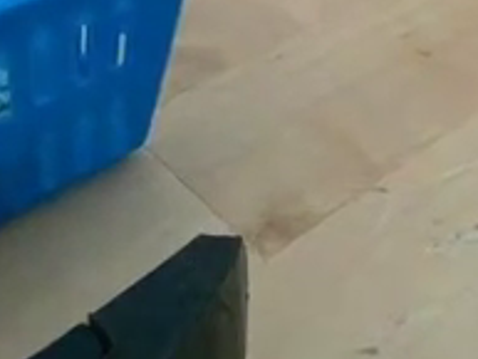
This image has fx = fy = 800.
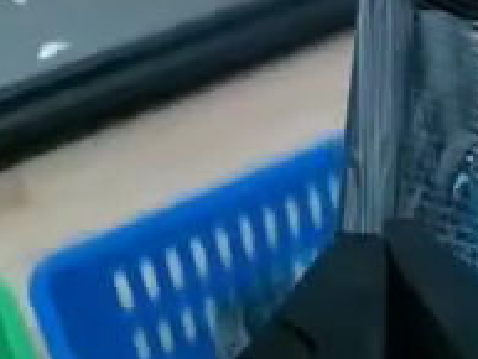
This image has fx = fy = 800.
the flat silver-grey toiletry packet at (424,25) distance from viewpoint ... 12 cm
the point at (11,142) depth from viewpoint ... 28 cm
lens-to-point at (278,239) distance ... 23 cm
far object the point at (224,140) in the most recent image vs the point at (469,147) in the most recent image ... the point at (224,140) in the most recent image
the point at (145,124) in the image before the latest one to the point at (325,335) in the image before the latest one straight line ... 6 cm
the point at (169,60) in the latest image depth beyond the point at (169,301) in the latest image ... 7 cm
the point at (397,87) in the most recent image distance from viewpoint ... 12 cm
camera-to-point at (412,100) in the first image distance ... 18 cm
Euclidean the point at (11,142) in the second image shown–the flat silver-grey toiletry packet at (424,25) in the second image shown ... 19 cm
